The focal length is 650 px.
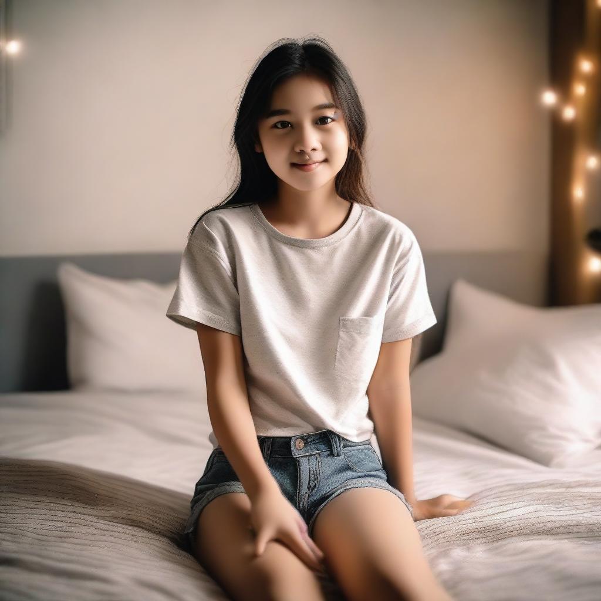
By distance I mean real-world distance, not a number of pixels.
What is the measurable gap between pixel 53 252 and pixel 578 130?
6.40 feet

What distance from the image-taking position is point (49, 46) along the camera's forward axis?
2.21 metres

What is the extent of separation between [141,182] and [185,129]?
0.25 meters

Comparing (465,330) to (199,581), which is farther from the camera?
(465,330)

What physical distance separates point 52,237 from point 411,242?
1550 mm

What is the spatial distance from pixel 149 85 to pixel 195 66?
176mm

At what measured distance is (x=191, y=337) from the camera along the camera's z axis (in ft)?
6.78

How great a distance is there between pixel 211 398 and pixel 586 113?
1.97 m

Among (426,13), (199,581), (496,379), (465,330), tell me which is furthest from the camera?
(426,13)

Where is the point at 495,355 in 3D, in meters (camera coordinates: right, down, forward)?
(0.54, 0.15, 1.80)

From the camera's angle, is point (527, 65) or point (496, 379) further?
point (527, 65)

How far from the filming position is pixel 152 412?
181 cm

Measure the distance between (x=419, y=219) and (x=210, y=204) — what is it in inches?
31.8

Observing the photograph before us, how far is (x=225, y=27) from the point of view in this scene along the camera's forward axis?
7.63 ft

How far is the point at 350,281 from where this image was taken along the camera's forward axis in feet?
3.52

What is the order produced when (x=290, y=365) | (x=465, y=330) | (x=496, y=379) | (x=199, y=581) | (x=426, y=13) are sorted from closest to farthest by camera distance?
(x=199, y=581) → (x=290, y=365) → (x=496, y=379) → (x=465, y=330) → (x=426, y=13)

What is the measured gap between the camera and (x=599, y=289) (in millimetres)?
2344

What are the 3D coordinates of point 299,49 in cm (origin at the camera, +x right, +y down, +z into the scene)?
(0, -40, 104)

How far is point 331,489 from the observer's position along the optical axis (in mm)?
943

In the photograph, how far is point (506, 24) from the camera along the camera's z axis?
254cm

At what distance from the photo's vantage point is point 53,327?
215 cm

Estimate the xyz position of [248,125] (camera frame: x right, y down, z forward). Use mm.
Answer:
(-84, -283, 1054)
